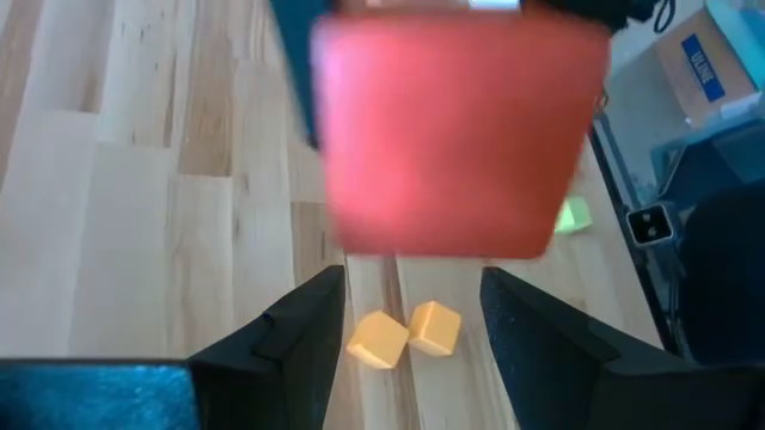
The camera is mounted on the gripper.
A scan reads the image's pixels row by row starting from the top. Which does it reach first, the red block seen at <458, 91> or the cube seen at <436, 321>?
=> the red block
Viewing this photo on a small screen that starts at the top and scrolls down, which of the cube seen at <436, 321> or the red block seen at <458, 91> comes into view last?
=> the cube
